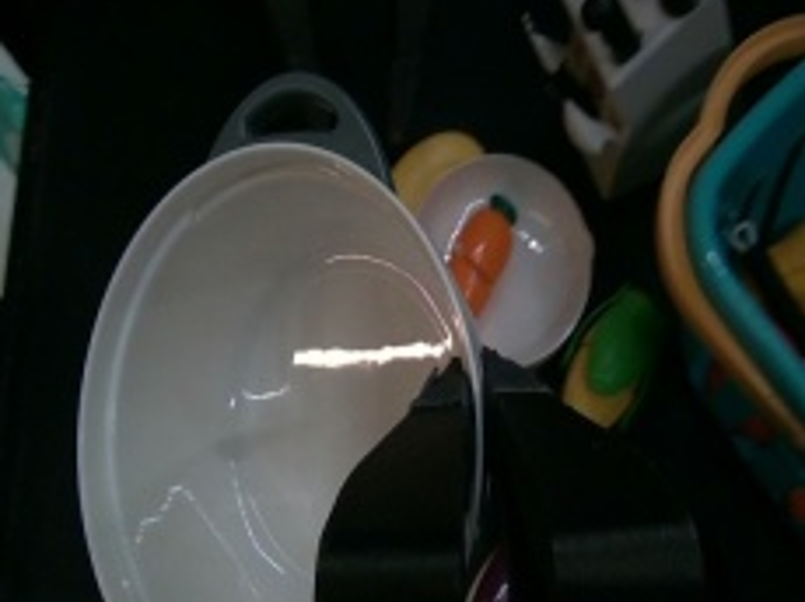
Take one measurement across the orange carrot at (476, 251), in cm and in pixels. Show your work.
Physical size ≈ 3.3 cm
Endpoints: (457, 242), (504, 265)
Apparent size = √((504 − 457)² + (265 − 242)²) = 52 px
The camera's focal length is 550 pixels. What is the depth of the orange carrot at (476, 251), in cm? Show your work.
Distance = focal length × physical size / apparent size = 550 × 3.3 / 52 = 34.9 cm
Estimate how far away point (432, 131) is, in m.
0.423
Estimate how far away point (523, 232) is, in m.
0.381
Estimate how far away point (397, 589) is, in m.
0.070
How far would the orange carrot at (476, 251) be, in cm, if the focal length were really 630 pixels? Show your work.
Distance = focal length × physical size / apparent size = 630 × 3.3 / 52 = 40.0 cm
